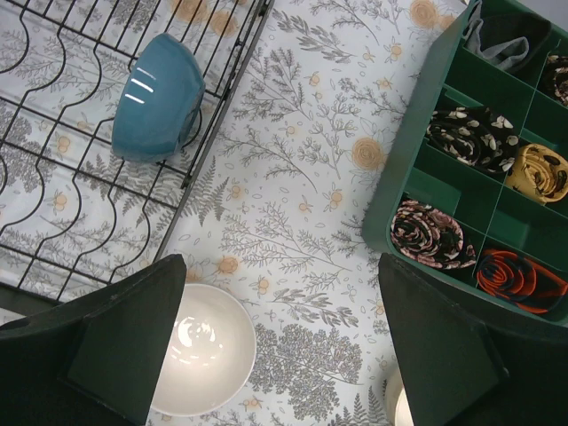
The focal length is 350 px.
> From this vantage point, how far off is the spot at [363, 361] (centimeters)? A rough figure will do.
The spot at [363, 361] sits about 41cm away.
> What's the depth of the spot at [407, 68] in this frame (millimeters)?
Its depth is about 434mm.
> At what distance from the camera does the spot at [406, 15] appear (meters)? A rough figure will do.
It's roughly 0.44m from the lens.
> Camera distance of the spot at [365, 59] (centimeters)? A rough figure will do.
Close to 42cm.
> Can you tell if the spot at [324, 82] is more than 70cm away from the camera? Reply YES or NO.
NO
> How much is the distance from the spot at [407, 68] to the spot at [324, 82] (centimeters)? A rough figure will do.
I'd say 11cm.
